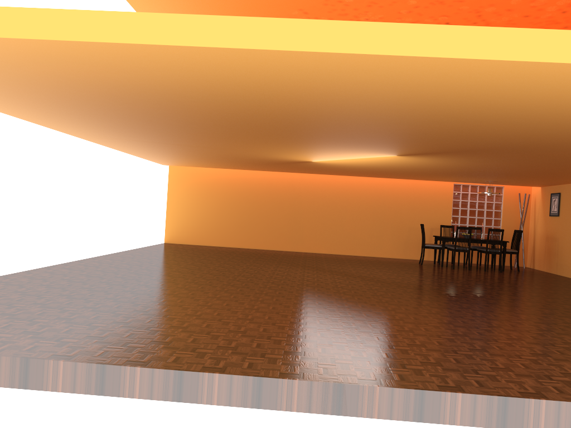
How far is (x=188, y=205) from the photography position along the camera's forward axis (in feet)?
36.4

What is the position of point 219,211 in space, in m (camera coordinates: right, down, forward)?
(-1.47, -0.06, 11.08)

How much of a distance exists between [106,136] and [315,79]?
427 centimetres

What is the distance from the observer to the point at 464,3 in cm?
750

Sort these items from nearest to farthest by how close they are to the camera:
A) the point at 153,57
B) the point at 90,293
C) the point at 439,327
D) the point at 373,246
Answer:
1. the point at 153,57
2. the point at 439,327
3. the point at 90,293
4. the point at 373,246

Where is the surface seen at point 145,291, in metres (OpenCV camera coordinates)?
(-1.38, 0.77, 4.87)

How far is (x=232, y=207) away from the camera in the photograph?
11.1 meters

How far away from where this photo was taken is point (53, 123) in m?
5.64

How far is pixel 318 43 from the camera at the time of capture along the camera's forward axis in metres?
2.57

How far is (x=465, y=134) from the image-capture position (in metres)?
4.68

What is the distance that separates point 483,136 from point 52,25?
3.81m

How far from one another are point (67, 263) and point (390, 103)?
499 cm

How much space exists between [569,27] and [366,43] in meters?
7.36

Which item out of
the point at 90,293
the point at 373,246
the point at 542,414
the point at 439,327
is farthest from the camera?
the point at 373,246

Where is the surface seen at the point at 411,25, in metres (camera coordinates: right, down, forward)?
(0.65, -0.97, 2.55)

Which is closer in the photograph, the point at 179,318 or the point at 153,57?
the point at 153,57

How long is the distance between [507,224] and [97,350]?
9852 millimetres

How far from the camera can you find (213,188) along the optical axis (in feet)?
36.4

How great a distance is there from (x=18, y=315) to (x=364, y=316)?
8.97 ft

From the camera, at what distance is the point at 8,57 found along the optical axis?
3.04 m

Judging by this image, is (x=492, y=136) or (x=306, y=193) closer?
(x=492, y=136)

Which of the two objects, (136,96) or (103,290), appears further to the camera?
(103,290)

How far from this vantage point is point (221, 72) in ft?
10.1
